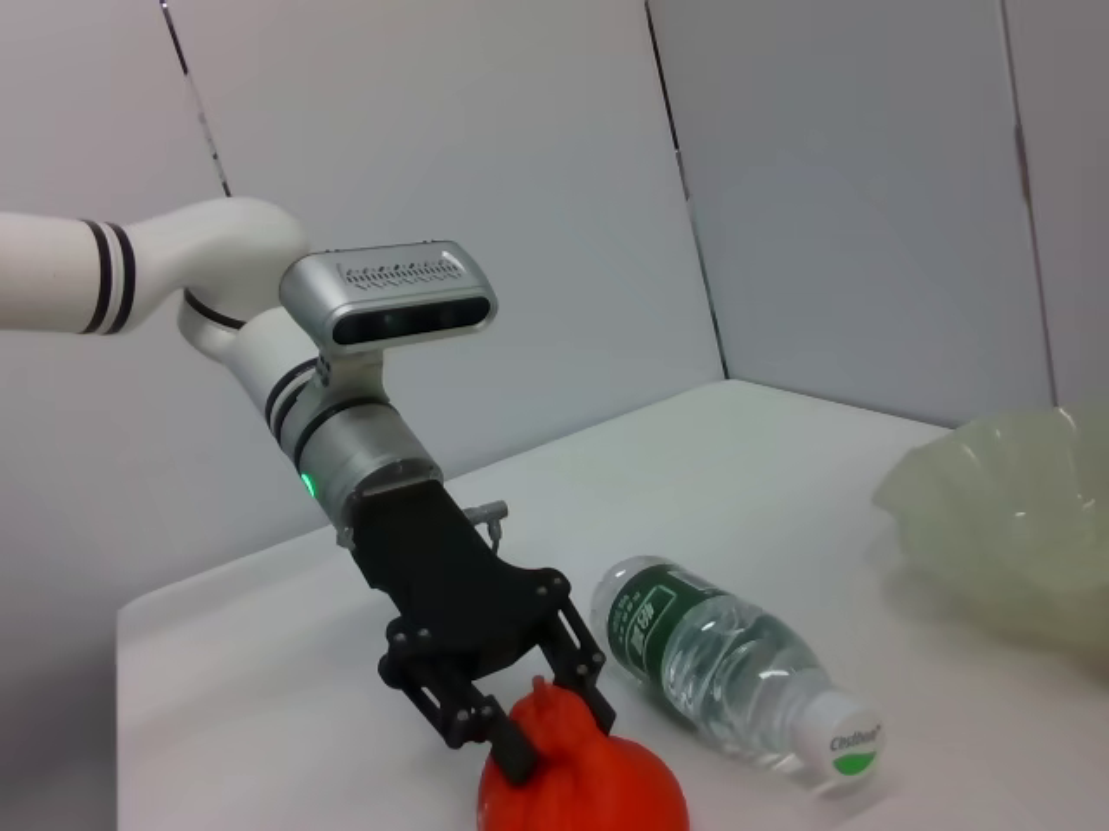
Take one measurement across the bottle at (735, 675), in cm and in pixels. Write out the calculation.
Actual size ≈ 6.1 cm
Edge pixels: (693, 724), (782, 623)
Size in the image = √((782 − 693)² + (724 − 623)²) = 135 px
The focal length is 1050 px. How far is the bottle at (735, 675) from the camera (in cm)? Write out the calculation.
Distance from the camera = focal length × actual size / size in the image = 1050 × 6.1 / 135 = 47.4 cm
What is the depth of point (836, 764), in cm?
40.8
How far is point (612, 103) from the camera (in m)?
0.97
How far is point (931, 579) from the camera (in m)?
0.58
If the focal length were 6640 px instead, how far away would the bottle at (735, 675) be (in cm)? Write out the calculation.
Distance from the camera = focal length × actual size / size in the image = 6640 × 6.1 / 135 = 300.0 cm
